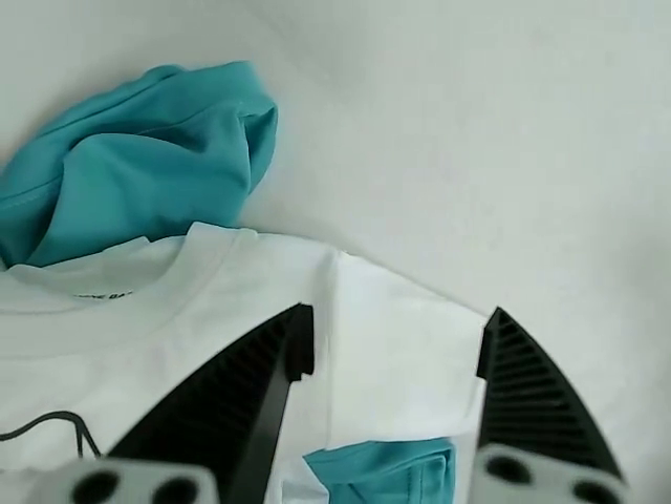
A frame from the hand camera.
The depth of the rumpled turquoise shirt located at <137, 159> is 20.8cm.
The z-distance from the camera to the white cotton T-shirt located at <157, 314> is 19.3cm.
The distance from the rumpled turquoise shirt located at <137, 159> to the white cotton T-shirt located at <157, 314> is 6.9cm.
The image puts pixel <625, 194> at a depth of 23.1cm.
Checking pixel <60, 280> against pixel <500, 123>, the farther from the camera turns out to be pixel <500, 123>.
